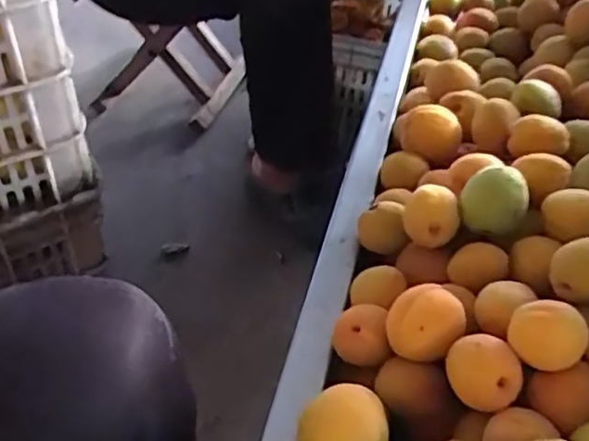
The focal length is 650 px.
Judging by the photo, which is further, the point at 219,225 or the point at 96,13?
the point at 96,13

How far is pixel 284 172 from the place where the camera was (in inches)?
38.91

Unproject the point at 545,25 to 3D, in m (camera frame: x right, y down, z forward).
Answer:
(0.261, -0.203, 0.675)

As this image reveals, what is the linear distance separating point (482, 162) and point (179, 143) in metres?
0.856

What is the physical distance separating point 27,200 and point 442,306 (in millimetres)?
481

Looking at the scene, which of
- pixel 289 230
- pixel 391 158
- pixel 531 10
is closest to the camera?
pixel 391 158

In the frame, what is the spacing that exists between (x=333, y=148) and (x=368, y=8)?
337mm

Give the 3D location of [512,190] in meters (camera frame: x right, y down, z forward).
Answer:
(0.132, -0.018, 0.391)

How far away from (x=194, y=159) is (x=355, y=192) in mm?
701

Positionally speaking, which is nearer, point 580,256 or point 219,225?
point 580,256

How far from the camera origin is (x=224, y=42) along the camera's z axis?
1.243m

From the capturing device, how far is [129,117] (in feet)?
4.046

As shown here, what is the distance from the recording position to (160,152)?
1.199m

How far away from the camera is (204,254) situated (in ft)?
3.573

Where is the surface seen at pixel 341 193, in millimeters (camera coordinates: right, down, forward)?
(36, -21, 490)

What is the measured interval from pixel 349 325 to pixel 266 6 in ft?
1.832

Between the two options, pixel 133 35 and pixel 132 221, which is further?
pixel 133 35

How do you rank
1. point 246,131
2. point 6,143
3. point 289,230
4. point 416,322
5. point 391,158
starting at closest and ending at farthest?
point 416,322
point 391,158
point 6,143
point 289,230
point 246,131

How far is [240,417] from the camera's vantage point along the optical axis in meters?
0.867

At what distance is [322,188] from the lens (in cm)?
93.6

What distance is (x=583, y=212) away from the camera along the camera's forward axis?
1.314ft

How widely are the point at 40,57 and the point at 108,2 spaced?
1.634ft

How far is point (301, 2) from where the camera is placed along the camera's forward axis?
776 mm
